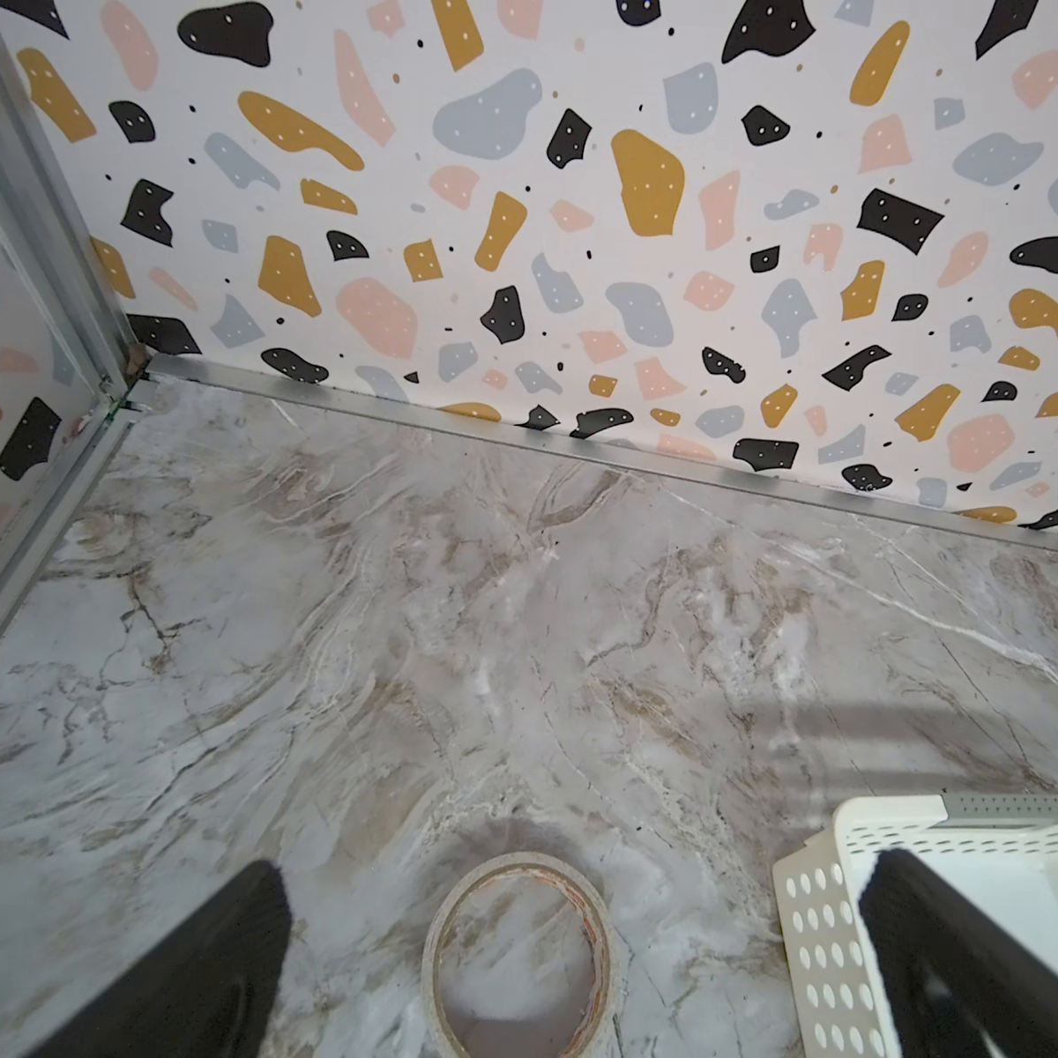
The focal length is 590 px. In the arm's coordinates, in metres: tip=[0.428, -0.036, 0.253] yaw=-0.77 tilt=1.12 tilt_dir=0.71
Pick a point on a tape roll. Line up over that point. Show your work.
Tape roll: pixel (525, 865)
Spot straight below the gripper: (469, 989)
Error right in the image ≈ 0.021 m
Error up in the image ≈ 0.047 m
Image right, in the arm's axes = (cos(yaw), sin(yaw)) = (cos(-0.77), sin(-0.77)) = (0.718, -0.696)
Image up, in the arm's axes = (-sin(yaw), cos(yaw)) = (0.696, 0.718)
Move = error right × image right + error up × image up = 0.021 × (0.718, -0.696) + 0.047 × (0.696, 0.718) = (0.048, 0.019) m
Target = tip + move = (0.428, -0.036) + (0.048, 0.019) = (0.476, -0.017) m
Distance to move = √(0.048² + 0.019²) = 0.052 m
Lined up already (within 0.02 m)? 0.052 ≥ 0.02, so no
